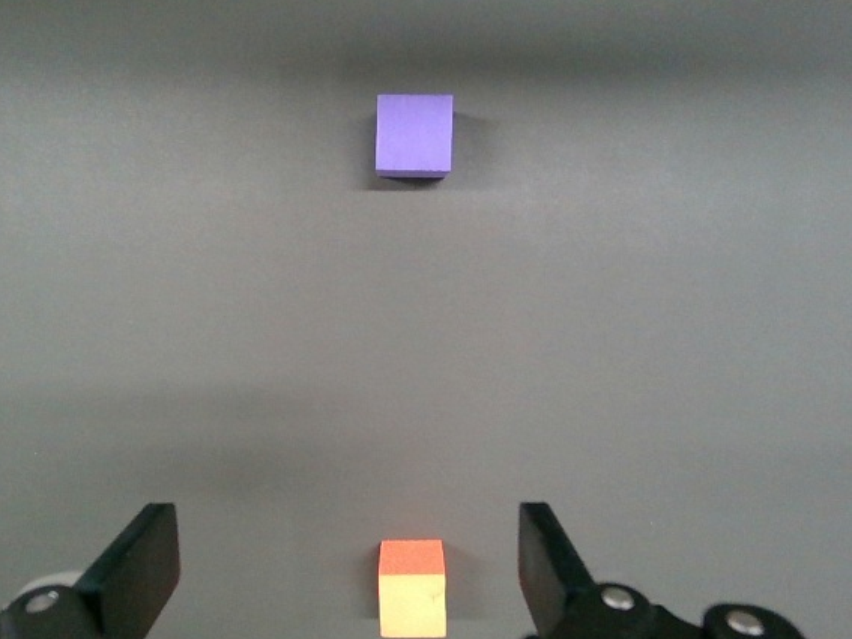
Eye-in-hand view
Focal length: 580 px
Which direction on screen, down or up, brings the purple cube near (412, 146) to the orange cube near (409, 564)?
(A) up
(B) down
(B) down
Is the purple cube near (412, 146) too wide to fit in the gripper, which opens to 5 cm?
(A) Yes
(B) No
(A) Yes
Is the orange cube near (409, 564) too wide to fit between the fingers when they open to 3 cm?
(A) Yes
(B) No
(A) Yes
